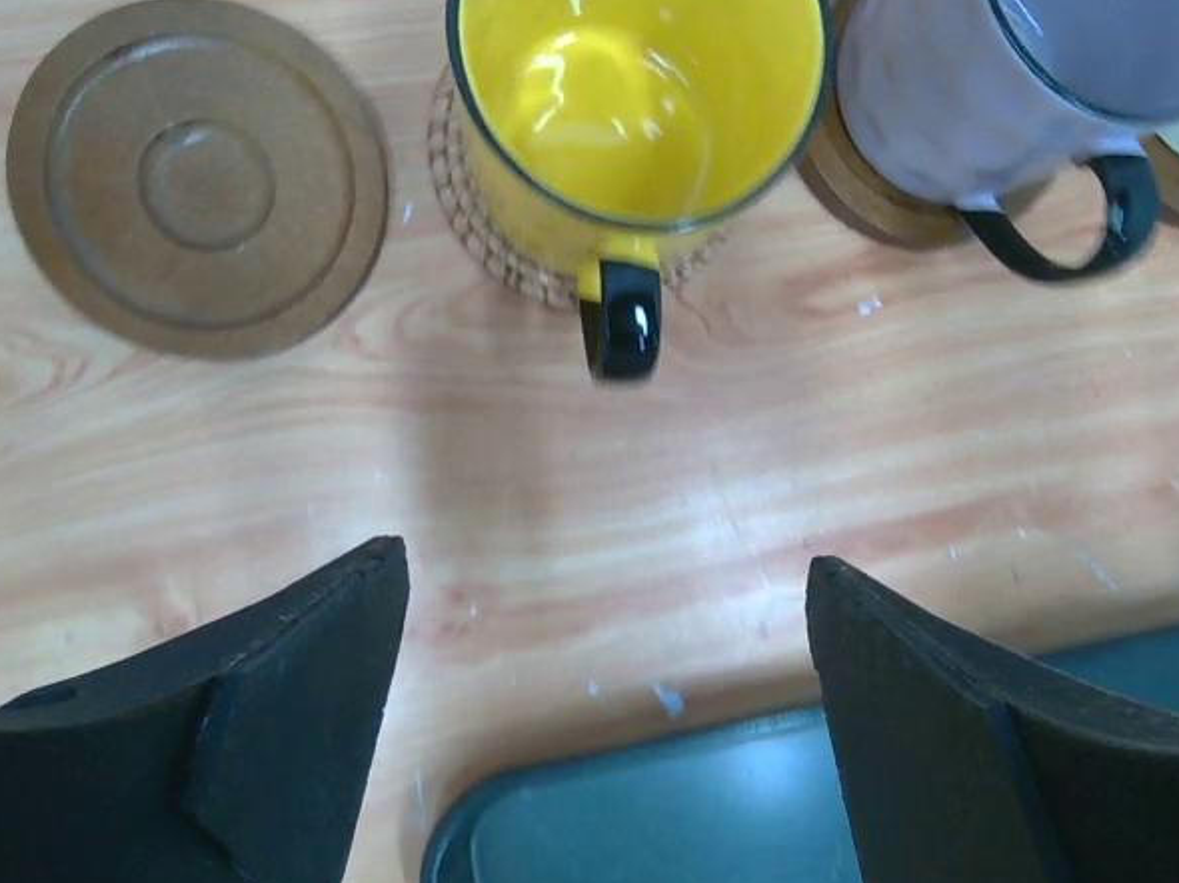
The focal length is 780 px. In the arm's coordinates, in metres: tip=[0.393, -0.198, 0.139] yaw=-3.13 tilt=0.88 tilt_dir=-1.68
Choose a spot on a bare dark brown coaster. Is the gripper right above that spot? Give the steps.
Bare dark brown coaster: pixel (196, 176)
Spot straight below the gripper: (558, 522)
Offset right in the image ≈ -0.116 m
Offset up in the image ≈ 0.106 m
Image right, in the arm's axes = (cos(yaw), sin(yaw)) = (cos(-3.13), sin(-3.13)) = (-1.000, -0.012)
Image up, in the arm's axes = (-sin(yaw), cos(yaw)) = (0.012, -1.000)
Move = offset right * image right + offset up * image up = -0.116 * (-1.000, -0.012) + 0.106 * (0.012, -1.000) = (0.117, -0.105) m
New position = tip + move = (0.393, -0.198) + (0.117, -0.105) = (0.510, -0.303) m
Distance to move = sqrt(0.117^2 + (-0.105)^2) = 0.157 m
Lined up (within 0.02 m)? 0.157 >= 0.02, so no
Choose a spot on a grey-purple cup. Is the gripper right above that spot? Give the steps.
Grey-purple cup: pixel (996, 72)
Spot straight below the gripper: (558, 522)
Offset right in the image ≈ 0.100 m
Offset up in the image ≈ 0.119 m
Image right, in the arm's axes = (cos(yaw), sin(yaw)) = (cos(-3.13), sin(-3.13)) = (-1.000, -0.012)
Image up, in the arm's axes = (-sin(yaw), cos(yaw)) = (0.012, -1.000)
Move = offset right * image right + offset up * image up = 0.100 * (-1.000, -0.012) + 0.119 * (0.012, -1.000) = (-0.099, -0.120) m
New position = tip + move = (0.393, -0.198) + (-0.099, -0.120) = (0.294, -0.318) m
Distance to move = sqrt((-0.099)^2 + (-0.120)^2) = 0.156 m
Lined up (within 0.02 m)? 0.156 >= 0.02, so no
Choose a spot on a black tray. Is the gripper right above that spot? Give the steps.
Black tray: pixel (756, 842)
Spot straight below the gripper: (558, 522)
Offset right in the image ≈ 0.077 m
Offset up in the image ≈ -0.118 m
Image right, in the arm's axes = (cos(yaw), sin(yaw)) = (cos(-3.13), sin(-3.13)) = (-1.000, -0.012)
Image up, in the arm's axes = (-sin(yaw), cos(yaw)) = (0.012, -1.000)
Move = offset right * image right + offset up * image up = 0.077 * (-1.000, -0.012) + (-0.118) * (0.012, -1.000) = (-0.078, 0.117) m
New position = tip + move = (0.393, -0.198) + (-0.078, 0.117) = (0.315, -0.081) m
Distance to move = sqrt((-0.078)^2 + 0.117^2) = 0.141 m
Lined up (within 0.02 m)? 0.141 >= 0.02, so no
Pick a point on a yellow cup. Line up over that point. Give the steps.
Yellow cup: pixel (636, 92)
Spot straight below the gripper: (558, 522)
Offset right in the image ≈ 0.022 m
Offset up in the image ≈ 0.142 m
Image right, in the arm's axes = (cos(yaw), sin(yaw)) = (cos(-3.13), sin(-3.13)) = (-1.000, -0.012)
Image up, in the arm's axes = (-sin(yaw), cos(yaw)) = (0.012, -1.000)
Move = offset right * image right + offset up * image up = 0.022 * (-1.000, -0.012) + 0.142 * (0.012, -1.000) = (-0.020, -0.142) m
New position = tip + move = (0.393, -0.198) + (-0.020, -0.142) = (0.373, -0.340) m
Distance to move = sqrt((-0.020)^2 + (-0.142)^2) = 0.143 m
Lined up before moving (within 0.02 m)? 0.143 >= 0.02, so no
